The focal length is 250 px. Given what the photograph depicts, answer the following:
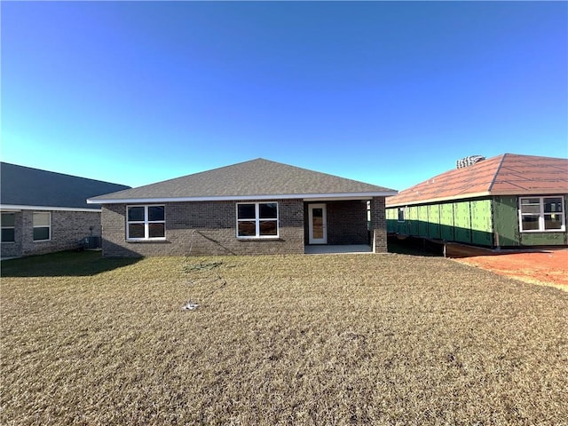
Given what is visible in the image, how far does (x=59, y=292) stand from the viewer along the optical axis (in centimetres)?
681

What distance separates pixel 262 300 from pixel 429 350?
11.2ft

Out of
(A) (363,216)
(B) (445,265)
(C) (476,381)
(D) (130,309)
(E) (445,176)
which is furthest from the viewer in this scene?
(E) (445,176)

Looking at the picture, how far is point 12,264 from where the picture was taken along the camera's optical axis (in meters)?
11.1

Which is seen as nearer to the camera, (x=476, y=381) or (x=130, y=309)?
(x=476, y=381)

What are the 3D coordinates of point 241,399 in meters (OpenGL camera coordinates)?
(-0.47, -2.08, -2.78)

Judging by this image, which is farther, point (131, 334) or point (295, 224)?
point (295, 224)

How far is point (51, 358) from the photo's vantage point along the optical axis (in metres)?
3.68

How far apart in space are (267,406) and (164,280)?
6.29 m

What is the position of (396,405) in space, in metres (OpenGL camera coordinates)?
(1.19, -2.03, -2.65)

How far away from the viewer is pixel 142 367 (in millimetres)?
3375

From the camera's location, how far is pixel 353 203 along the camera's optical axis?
46.9 ft

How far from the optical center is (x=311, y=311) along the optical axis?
5148mm

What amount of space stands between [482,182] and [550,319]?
1215cm

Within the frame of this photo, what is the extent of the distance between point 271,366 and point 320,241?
11341mm

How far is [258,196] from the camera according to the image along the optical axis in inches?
443

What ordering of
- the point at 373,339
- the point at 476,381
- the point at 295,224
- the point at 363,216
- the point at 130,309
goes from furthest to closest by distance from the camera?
the point at 363,216 → the point at 295,224 → the point at 130,309 → the point at 373,339 → the point at 476,381

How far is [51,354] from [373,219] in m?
11.0

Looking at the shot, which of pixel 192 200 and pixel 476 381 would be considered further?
pixel 192 200

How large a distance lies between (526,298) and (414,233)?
1525cm

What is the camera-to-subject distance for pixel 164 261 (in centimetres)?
1064

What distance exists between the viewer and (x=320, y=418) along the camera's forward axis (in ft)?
8.27

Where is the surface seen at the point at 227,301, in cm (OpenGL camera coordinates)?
(-132, -206, -584)
